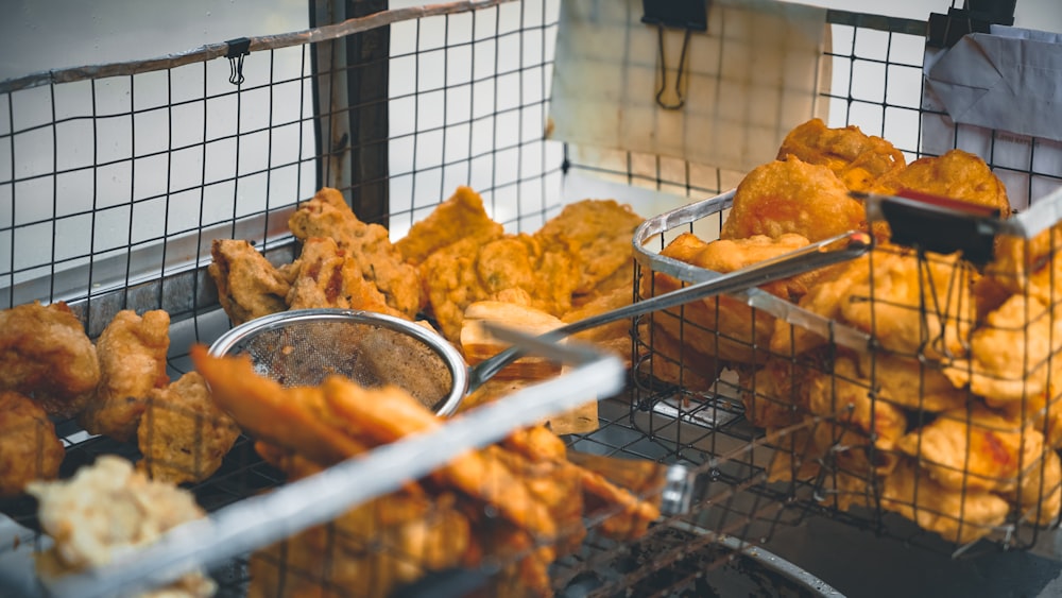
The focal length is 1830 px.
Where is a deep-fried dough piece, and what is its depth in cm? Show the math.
Pixel: (792, 203)
Edge pixels: (734, 204), (860, 203)
Apparent size = sqrt((860 - 734)^2 + (204 - 203)^2) = 126 px
True size ≈ 7.0 cm
Depth = focal length * true size / apparent size = 1830 * 7.0 / 126 = 101.7 cm
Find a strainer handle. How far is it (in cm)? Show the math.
Pixel: (698, 292)
Edge pixels: (472, 369), (870, 238)
Apparent size = sqrt((870 - 472)^2 + (369 - 238)^2) = 419 px
True size ≈ 21.1 cm
Depth = focal length * true size / apparent size = 1830 * 21.1 / 419 = 92.2 cm
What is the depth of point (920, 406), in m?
0.875
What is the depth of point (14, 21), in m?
1.136
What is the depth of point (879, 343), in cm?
87.9
